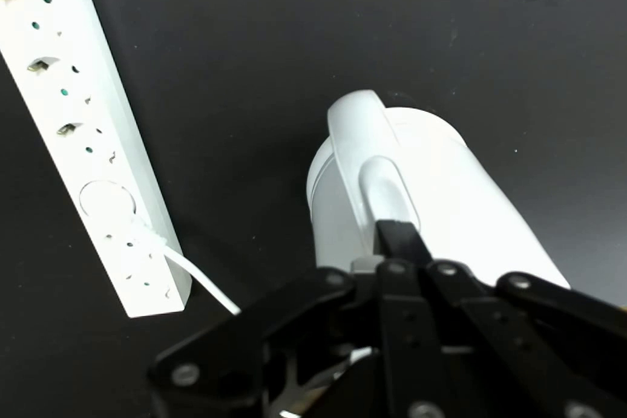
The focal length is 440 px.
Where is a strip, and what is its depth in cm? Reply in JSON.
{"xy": [91, 163], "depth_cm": 30.9}
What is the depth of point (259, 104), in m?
0.327
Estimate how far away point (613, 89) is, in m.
0.335
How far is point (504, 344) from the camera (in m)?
0.089
